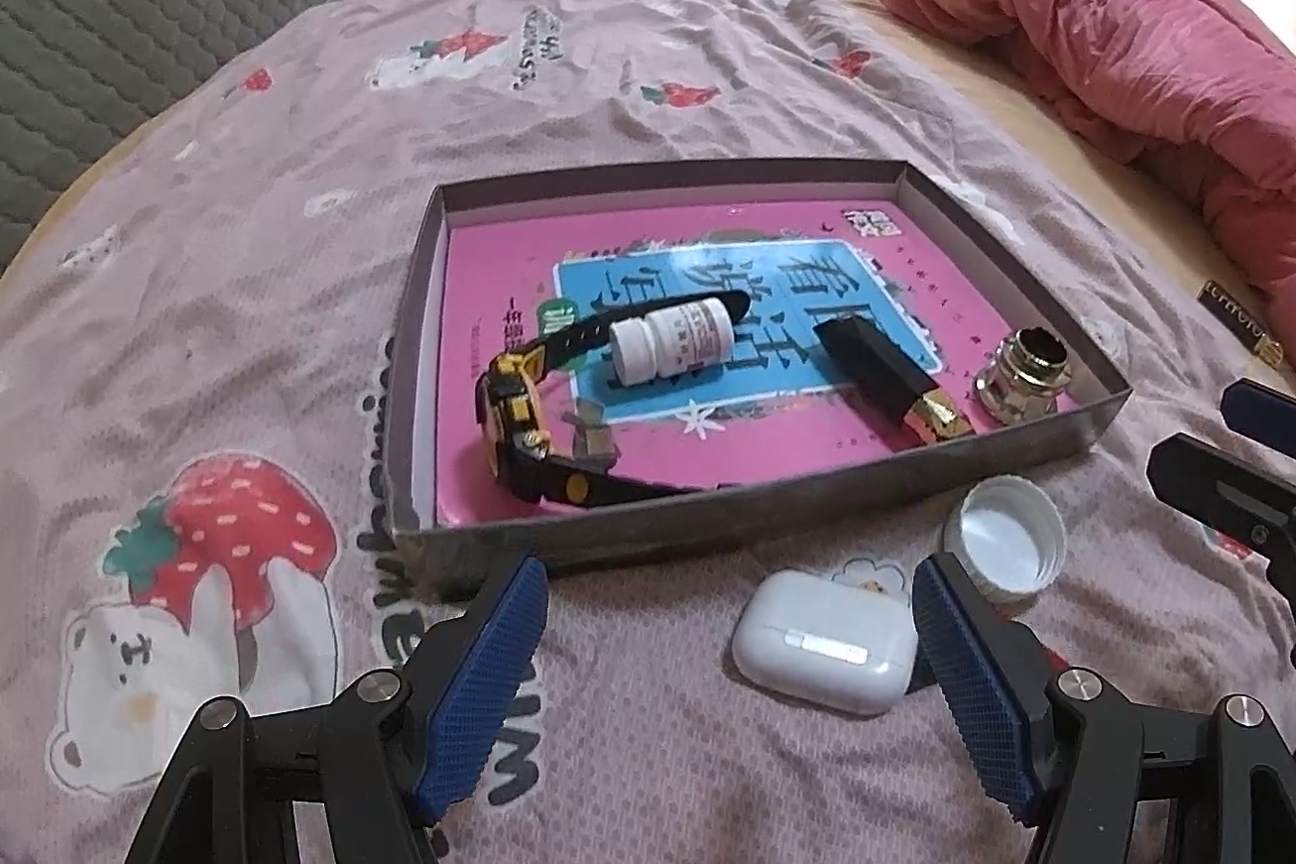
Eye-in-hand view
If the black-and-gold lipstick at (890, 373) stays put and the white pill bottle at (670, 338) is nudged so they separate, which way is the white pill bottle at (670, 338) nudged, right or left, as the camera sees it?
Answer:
Left
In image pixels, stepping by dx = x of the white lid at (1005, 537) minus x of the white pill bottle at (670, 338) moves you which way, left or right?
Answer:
Right
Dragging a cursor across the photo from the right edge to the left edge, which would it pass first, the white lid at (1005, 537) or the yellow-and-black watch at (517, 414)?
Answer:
The white lid
